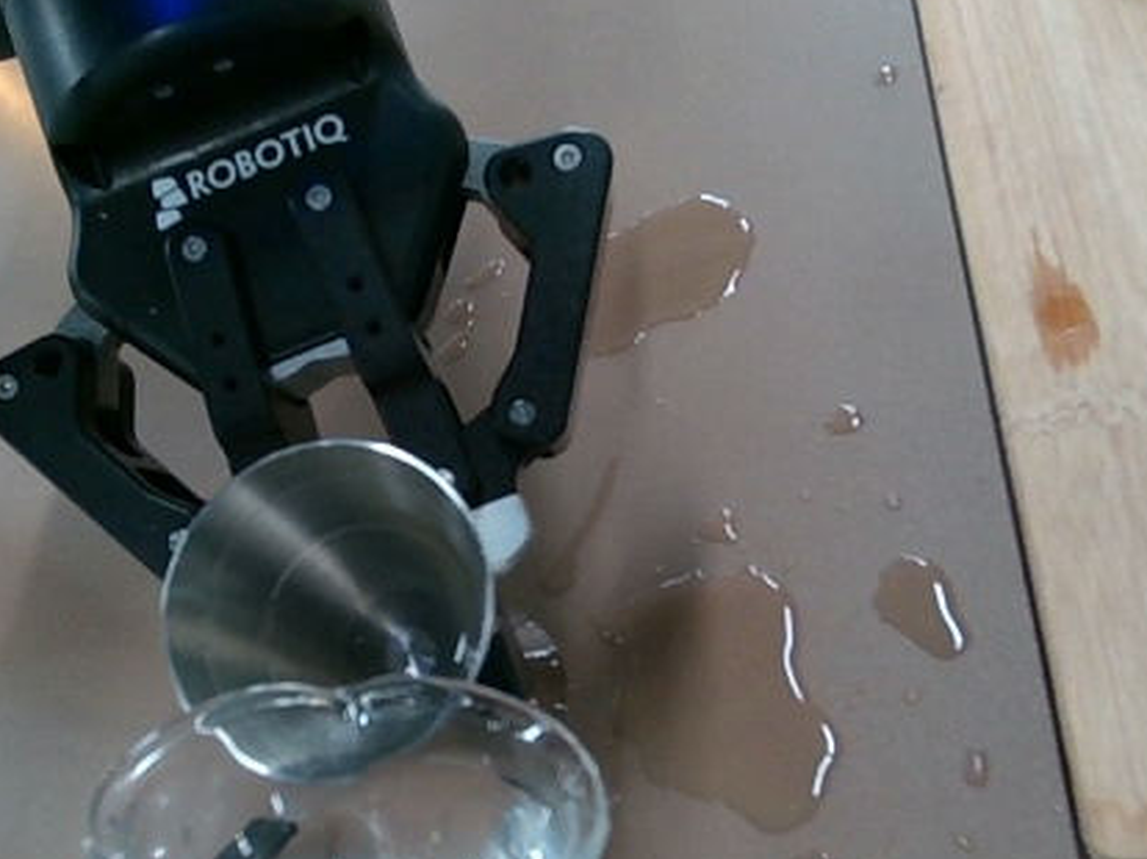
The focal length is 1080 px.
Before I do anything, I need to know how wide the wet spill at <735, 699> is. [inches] 1.8 inches
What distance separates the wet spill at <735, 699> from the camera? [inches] 9.9 inches
